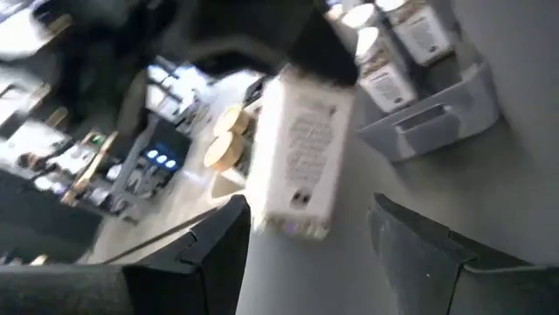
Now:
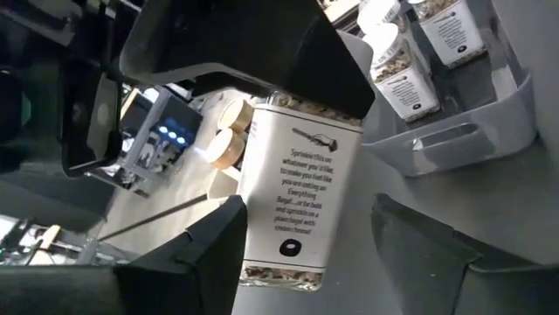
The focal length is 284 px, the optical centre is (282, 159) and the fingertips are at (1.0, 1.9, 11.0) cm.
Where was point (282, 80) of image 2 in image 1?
[287, 45]
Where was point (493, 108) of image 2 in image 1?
[459, 87]
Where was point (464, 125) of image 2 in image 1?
[437, 106]
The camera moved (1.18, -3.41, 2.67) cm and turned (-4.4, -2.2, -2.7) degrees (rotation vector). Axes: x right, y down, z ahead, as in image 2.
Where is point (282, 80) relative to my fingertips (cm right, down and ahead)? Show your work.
Same point in image 1: (287, 45)
Lens distortion: small
Without the rotation = (287, 45) rotated by (4.4, 2.2, 2.7) degrees = (304, 19)
Parallax in y = 19 − 80 = -61 px
Pixels from centre = 19 − 159 = -140 px
Depth = (focal length × move down − pixels from centre × move ahead) ÷ parallax = (284 × (-3.41) − (-140) × 2.67) ÷ (-61) = (-968.44 − (-373.8)) ÷ (-61) = -594.64 ÷ (-61) = 9.7 cm
Right of the camera = (x − centre x) × depth ÷ focal length = (282 − 282) × 9.7 ÷ 284 = 0.0 cm
Down from the camera = (y − centre y) × depth ÷ focal length = (80 − 159) × 9.7 ÷ 284 = -2.7 cm
From the fingertips = (right, down, depth) − fingertips = (0.0, -2.7, 9.7) − (1.0, 1.9, 11.0) = (-1.0, -4.6, -1.3) cm
Between the fingers? no
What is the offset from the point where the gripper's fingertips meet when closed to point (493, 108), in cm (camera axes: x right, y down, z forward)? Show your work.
Same point in image 1: (459, 87)
Lens distortion: small
Without the rotation = (459, 87) rotated by (4.4, 2.2, 2.7) degrees = (483, 70)
Parallax in y = 70 − 108 = -38 px
Pixels from centre = 70 − 159 = -89 px
Depth = (focal length × move down − pixels from centre × move ahead) ÷ parallax = (284 × (-3.41) − (-89) × 2.67) ÷ (-38) = (-968.44 − (-237.63)) ÷ (-38) = -730.81 ÷ (-38) = 19.2 cm
Right of the camera ≈ 14.5 cm
Down from the camera ≈ -3.5 cm
From the fingertips = (right, down, depth) − fingertips = (14.5, -3.5, 19.2) − (1.0, 1.9, 11.0) = (13.5, -5.4, 8.2) cm
Between the fingers? no
